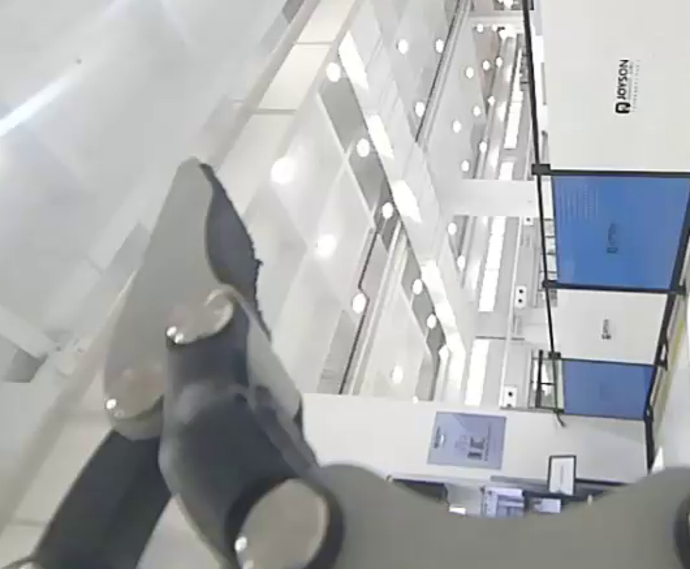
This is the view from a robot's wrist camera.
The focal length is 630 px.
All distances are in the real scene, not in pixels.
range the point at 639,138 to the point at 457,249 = 347.4 cm
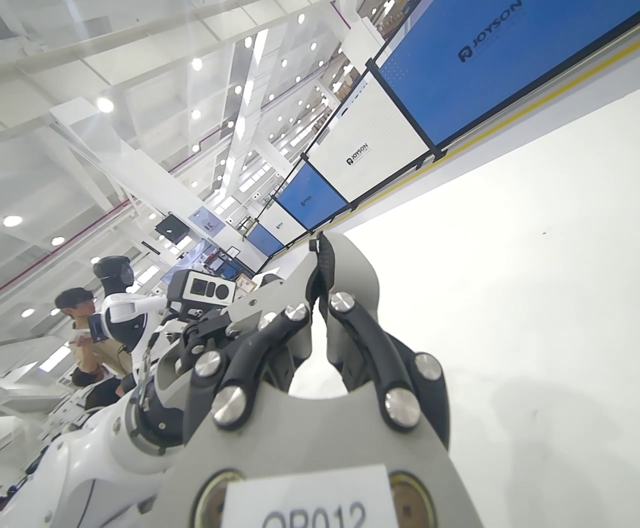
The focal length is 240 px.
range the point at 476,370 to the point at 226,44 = 699.0 cm
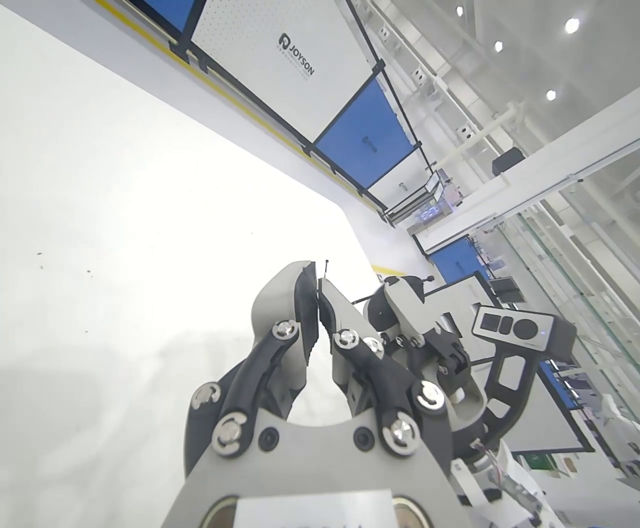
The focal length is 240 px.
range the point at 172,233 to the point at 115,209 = 5.1 cm
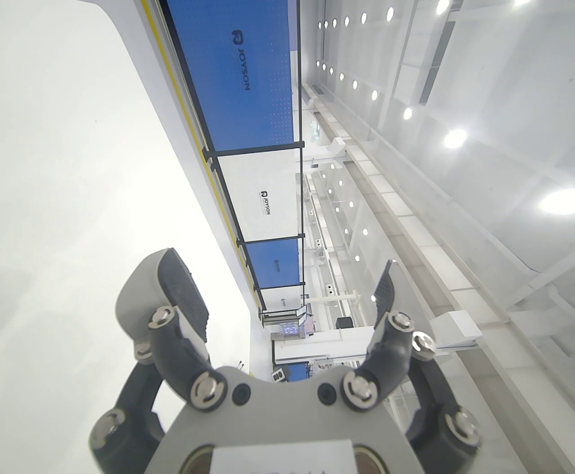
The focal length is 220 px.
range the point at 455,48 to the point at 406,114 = 118.6 cm
